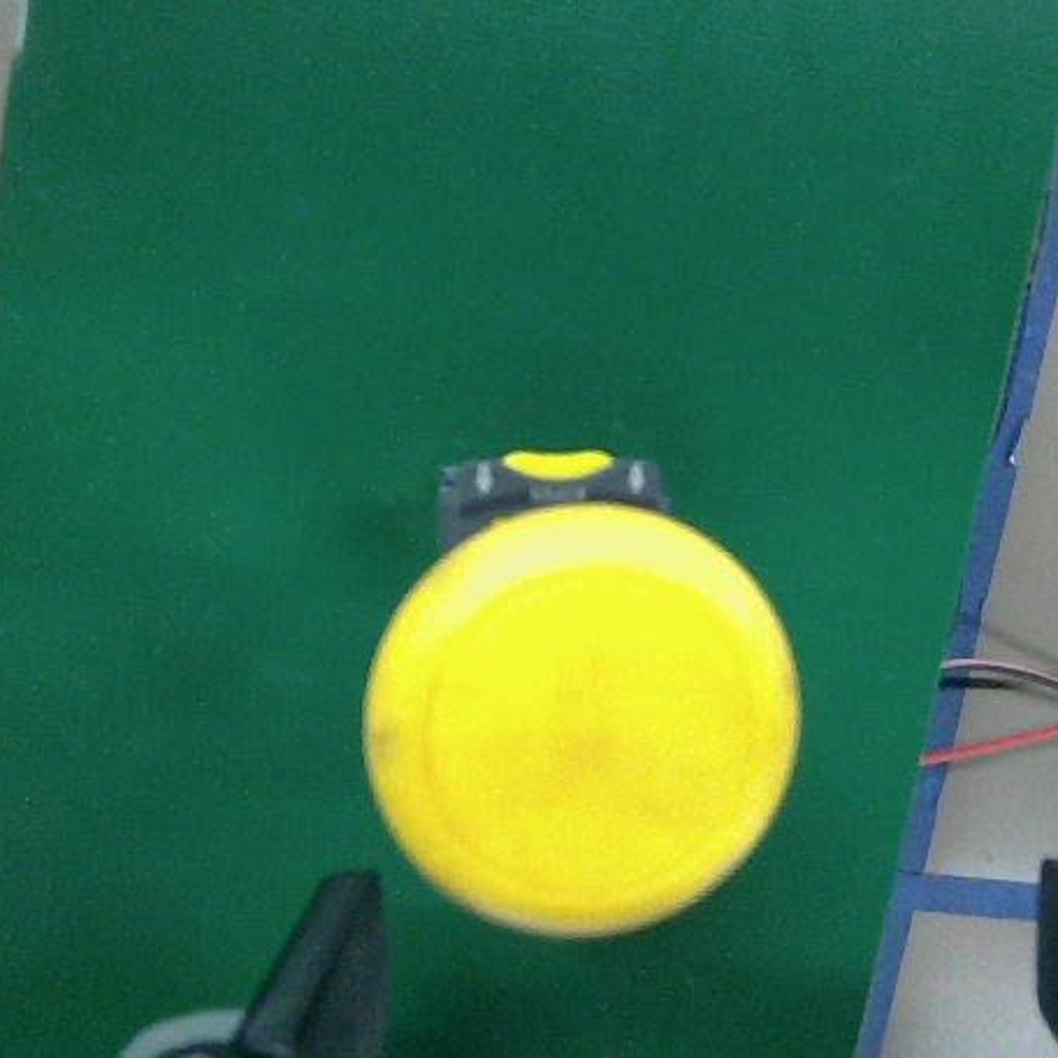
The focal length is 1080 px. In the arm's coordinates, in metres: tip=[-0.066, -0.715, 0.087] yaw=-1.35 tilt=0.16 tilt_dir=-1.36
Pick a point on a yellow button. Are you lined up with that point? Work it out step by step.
Yellow button: at (585, 699)
Where the gripper would land: (684, 851)
Offset right in the picture ≈ -0.021 m
Offset up in the picture ≈ 0.041 m
Picture right, in the arm's axes = (cos(yaw), sin(yaw)) = (cos(-1.35), sin(-1.35)) = (0.219, -0.976)
Picture up, in the arm's axes = (-sin(yaw), cos(yaw)) = (0.976, 0.219)
Move = offset right × picture right + offset up × picture up = -0.021 × (0.219, -0.976) + 0.041 × (0.976, 0.219) = (0.035, 0.029) m
Target = tip + move = (-0.066, -0.715) + (0.035, 0.029) = (-0.031, -0.686) m
Length of the move = √(0.035² + 0.029²) = 0.045 m
Lined up (within 0.02 m)? 0.045 ≥ 0.02, so no
